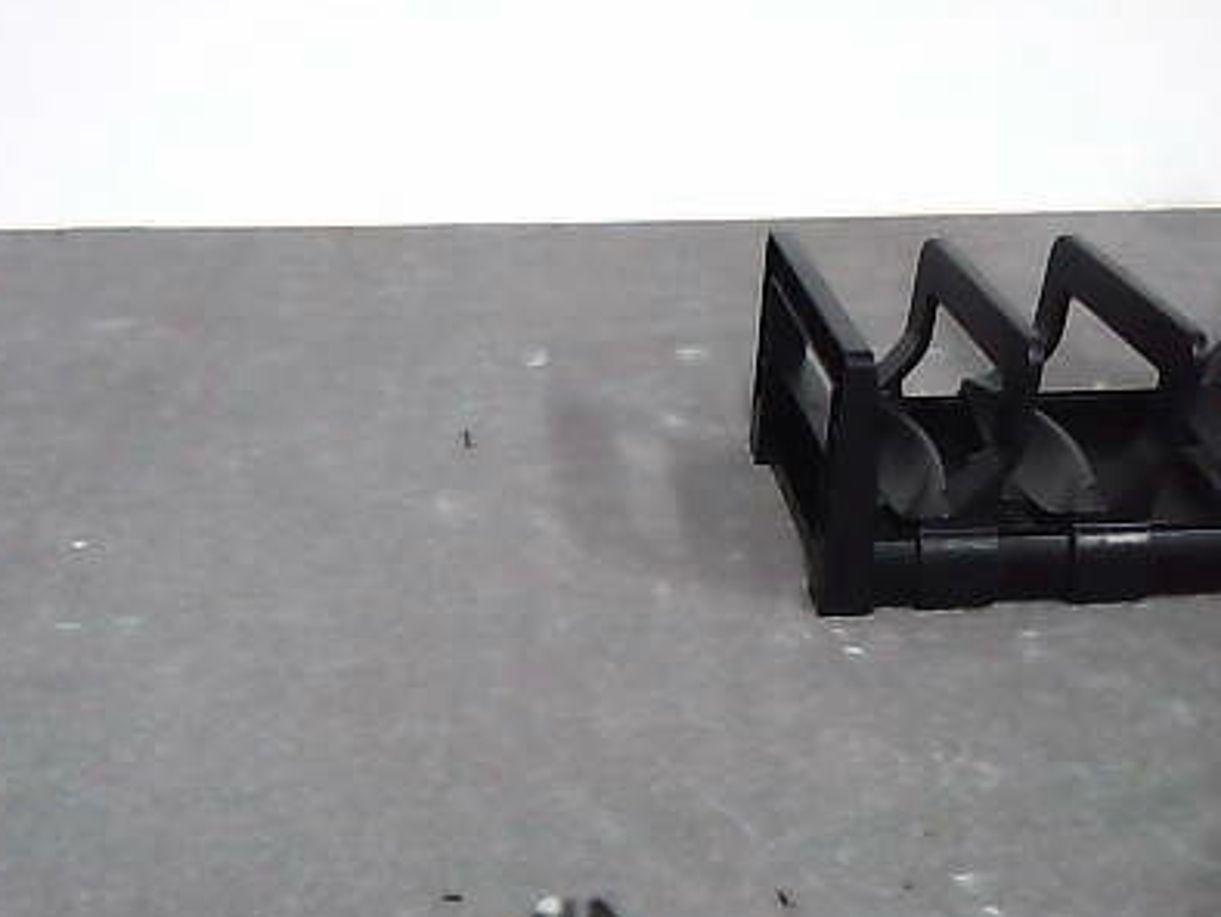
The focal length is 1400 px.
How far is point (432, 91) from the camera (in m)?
0.72
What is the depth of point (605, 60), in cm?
71.3
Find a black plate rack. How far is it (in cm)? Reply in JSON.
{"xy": [1002, 491], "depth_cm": 43.2}
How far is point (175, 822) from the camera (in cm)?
32.9
